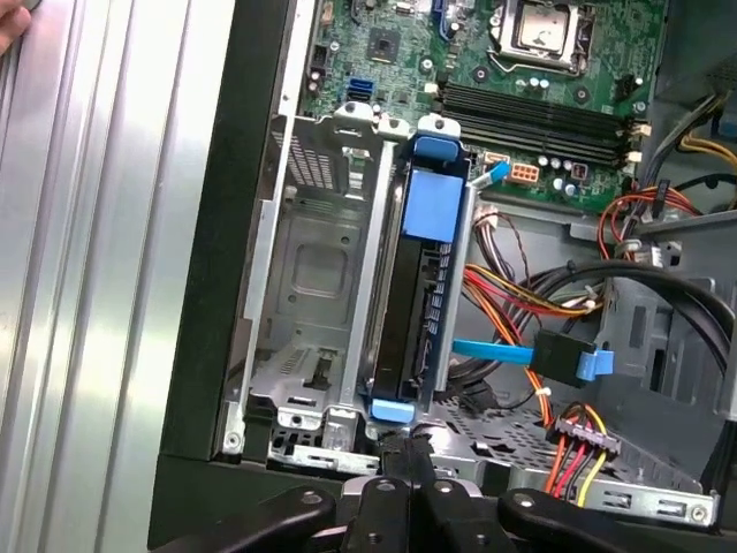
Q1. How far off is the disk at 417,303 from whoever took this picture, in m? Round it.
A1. 0.19

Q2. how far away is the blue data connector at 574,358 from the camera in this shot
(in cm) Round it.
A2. 13

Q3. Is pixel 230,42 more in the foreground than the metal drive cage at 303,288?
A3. yes

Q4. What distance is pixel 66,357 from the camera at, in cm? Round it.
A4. 33

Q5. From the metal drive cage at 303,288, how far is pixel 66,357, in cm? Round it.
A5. 18

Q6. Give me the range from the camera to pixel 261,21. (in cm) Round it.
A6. 16

